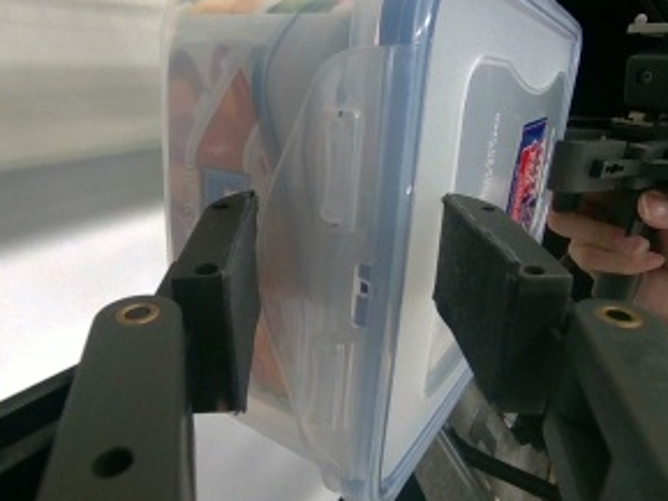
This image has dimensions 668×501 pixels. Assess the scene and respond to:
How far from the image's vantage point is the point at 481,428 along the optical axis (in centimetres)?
159.6

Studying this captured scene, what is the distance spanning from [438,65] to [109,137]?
280 millimetres

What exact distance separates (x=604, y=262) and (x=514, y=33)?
181 mm

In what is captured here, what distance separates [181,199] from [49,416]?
98 mm

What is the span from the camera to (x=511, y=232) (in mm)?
97

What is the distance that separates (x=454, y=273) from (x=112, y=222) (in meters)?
0.272

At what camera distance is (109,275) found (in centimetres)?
30.1

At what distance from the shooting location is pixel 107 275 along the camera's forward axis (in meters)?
0.300

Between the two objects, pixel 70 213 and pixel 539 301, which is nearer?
pixel 539 301

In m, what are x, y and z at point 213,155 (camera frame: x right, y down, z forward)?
(-0.036, -0.028, 0.149)

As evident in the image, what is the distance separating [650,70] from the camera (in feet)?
0.952

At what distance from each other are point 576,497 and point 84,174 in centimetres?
32.9

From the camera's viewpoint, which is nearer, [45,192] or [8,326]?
[8,326]

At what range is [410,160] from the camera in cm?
11.4

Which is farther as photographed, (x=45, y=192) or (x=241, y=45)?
(x=45, y=192)

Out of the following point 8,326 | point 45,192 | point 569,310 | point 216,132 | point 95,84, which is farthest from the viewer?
point 95,84

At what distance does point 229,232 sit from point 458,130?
9.3 cm

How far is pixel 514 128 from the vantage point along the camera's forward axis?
209mm

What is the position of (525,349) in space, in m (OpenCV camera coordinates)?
(0.032, 0.017, 0.085)

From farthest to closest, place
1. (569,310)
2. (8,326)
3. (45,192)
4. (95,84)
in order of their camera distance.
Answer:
(95,84) → (45,192) → (8,326) → (569,310)

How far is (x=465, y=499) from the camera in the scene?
4.477ft

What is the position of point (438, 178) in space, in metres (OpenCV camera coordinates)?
(0.029, -0.020, 0.144)

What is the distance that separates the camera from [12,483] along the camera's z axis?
6.2 cm
